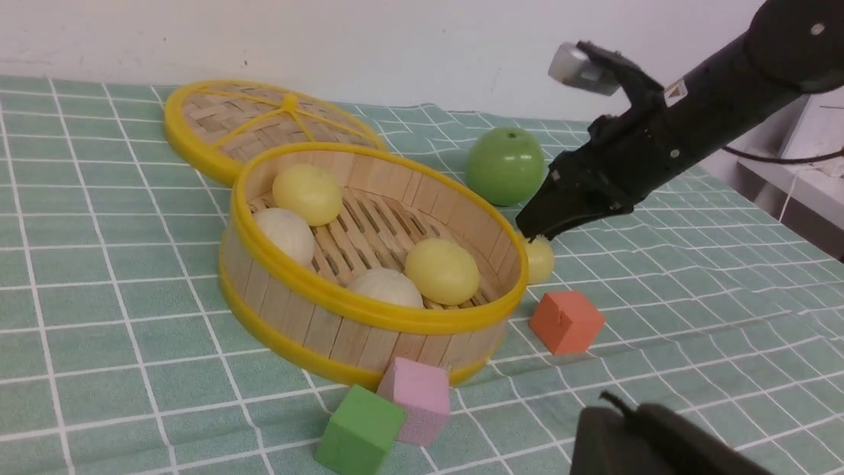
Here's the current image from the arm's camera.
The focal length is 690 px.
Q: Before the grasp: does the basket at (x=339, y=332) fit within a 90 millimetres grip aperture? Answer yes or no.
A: no
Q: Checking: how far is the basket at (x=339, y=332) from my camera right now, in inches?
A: It's 16 inches away.
